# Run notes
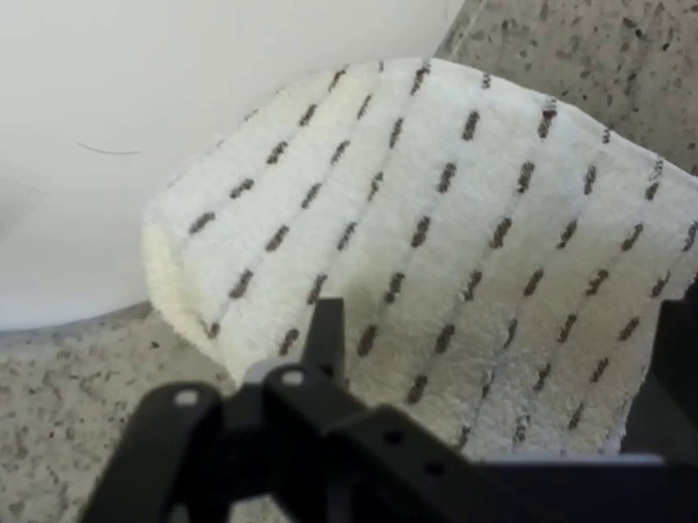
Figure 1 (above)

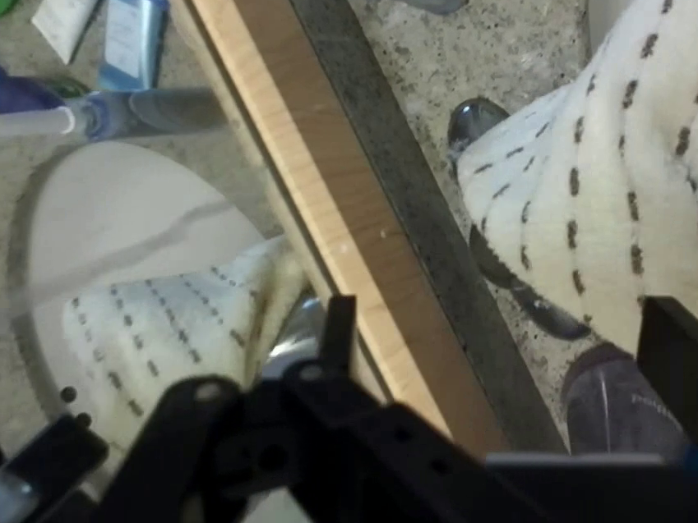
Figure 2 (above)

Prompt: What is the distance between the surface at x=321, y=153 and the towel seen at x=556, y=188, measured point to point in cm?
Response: around 11.3 centimetres

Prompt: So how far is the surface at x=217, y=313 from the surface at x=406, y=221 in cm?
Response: around 11.4 centimetres

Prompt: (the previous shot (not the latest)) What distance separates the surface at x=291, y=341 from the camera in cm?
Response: around 18.2 centimetres

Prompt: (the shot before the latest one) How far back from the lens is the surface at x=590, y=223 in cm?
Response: around 18.7 centimetres

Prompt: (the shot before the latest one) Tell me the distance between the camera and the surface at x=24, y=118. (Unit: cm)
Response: around 20.2 centimetres

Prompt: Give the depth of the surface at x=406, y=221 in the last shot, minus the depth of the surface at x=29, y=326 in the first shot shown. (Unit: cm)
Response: 11.1 centimetres

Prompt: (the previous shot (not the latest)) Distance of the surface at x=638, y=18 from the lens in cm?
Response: around 19.0 centimetres

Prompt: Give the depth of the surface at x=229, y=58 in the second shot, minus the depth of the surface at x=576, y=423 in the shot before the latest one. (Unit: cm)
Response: 5.9 centimetres

